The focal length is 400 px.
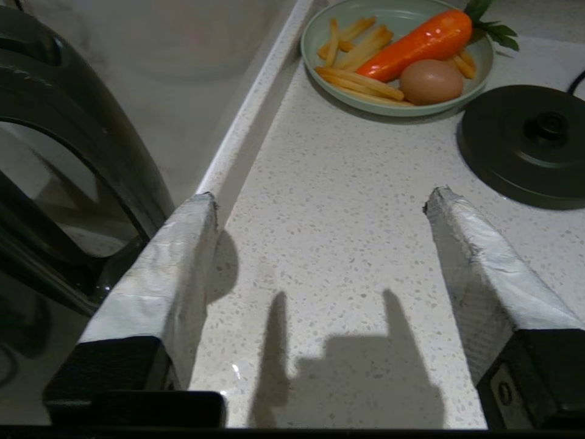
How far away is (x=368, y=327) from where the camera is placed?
28.3 cm

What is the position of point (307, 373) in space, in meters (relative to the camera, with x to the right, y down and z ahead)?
(0.010, 0.104, 0.266)

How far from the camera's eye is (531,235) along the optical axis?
32.4 cm

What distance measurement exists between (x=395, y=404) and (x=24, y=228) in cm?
23.1

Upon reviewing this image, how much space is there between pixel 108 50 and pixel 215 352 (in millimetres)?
195

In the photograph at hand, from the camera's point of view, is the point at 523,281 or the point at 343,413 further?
the point at 343,413

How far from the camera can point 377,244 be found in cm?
31.9

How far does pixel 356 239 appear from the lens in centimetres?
32.2

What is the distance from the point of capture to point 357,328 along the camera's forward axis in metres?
0.28

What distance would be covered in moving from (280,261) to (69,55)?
8.55 inches

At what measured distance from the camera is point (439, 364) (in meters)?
0.27

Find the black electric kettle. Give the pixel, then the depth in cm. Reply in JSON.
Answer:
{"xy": [19, 116], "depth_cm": 11.1}

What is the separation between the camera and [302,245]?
0.32 meters

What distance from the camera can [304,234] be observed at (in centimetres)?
32.5

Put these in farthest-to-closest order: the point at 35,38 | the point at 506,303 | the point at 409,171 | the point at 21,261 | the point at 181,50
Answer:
the point at 409,171
the point at 181,50
the point at 21,261
the point at 35,38
the point at 506,303

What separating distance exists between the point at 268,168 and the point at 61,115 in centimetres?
25.1

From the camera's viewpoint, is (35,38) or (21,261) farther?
(21,261)

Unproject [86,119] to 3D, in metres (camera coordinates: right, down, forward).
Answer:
(-0.064, -0.031, 0.122)
